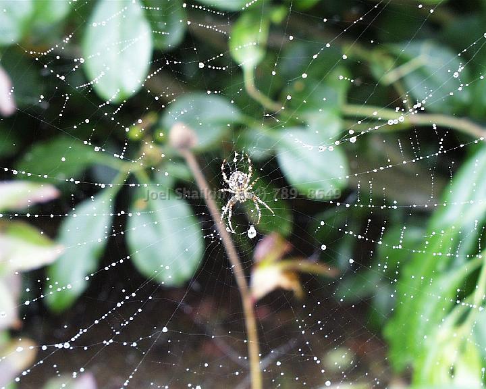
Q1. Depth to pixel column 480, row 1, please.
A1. 24.1 cm

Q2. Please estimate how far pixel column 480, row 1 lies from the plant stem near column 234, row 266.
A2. 12.3 cm

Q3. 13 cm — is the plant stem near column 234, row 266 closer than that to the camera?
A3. nope

